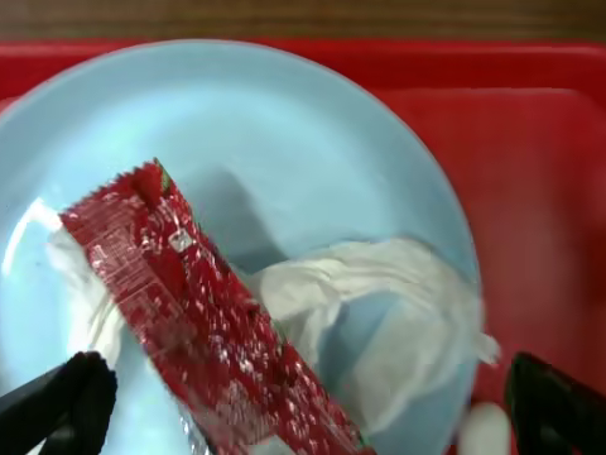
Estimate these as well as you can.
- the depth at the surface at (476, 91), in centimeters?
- 17.3 cm
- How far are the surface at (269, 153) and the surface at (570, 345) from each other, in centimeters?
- 15.9 cm
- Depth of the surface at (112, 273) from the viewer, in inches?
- 4.7 in
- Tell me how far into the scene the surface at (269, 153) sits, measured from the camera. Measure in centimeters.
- 15.3 cm
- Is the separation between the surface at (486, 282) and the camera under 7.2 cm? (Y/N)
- N
